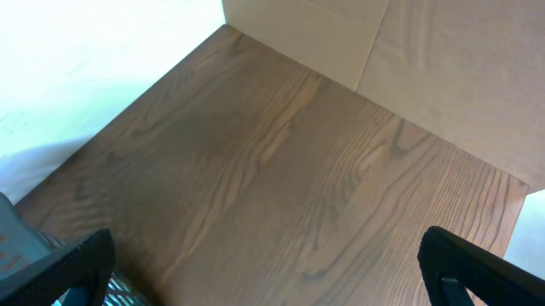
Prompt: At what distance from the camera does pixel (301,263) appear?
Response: 49.3 centimeters

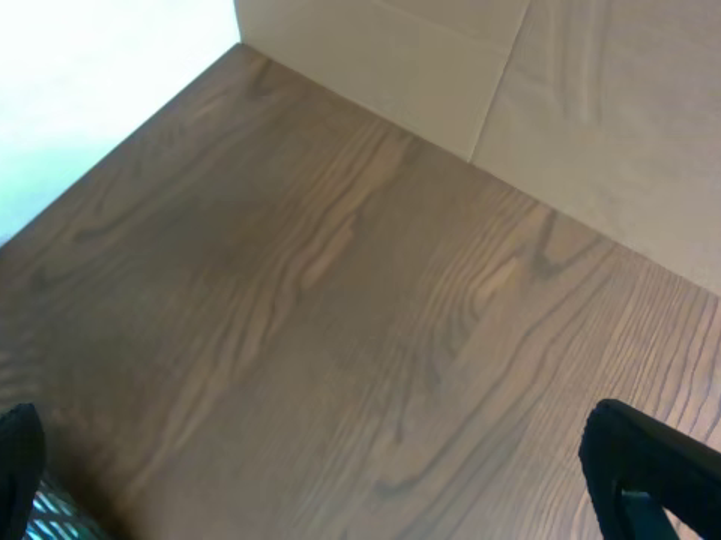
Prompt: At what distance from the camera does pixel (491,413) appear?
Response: 52.6 centimeters

